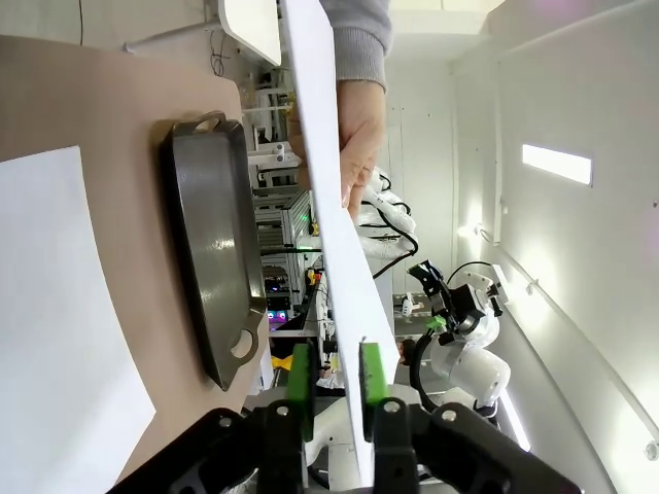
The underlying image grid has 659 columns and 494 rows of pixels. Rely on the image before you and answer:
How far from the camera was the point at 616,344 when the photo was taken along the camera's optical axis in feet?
6.026

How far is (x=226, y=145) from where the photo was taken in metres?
0.633

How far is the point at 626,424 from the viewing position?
1597mm

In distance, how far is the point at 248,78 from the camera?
11.711ft

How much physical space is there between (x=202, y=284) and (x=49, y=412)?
0.320m

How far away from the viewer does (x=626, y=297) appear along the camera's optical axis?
174.9cm

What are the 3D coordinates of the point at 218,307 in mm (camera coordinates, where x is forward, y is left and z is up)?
(575, 177, -89)

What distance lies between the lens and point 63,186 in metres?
0.250

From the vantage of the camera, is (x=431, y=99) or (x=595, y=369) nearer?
(x=595, y=369)

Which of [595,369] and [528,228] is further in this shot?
[528,228]

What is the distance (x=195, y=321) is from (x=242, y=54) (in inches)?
141.61

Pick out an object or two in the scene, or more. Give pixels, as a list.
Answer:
- sheet [327,206]

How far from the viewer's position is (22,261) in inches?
8.00

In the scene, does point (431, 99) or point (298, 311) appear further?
point (431, 99)

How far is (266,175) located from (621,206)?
3.280m

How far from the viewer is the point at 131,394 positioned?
32.8 centimetres

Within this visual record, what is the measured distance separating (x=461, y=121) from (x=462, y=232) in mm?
1558

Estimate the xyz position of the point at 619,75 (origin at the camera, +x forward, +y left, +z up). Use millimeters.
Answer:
(1543, -1737, 1052)
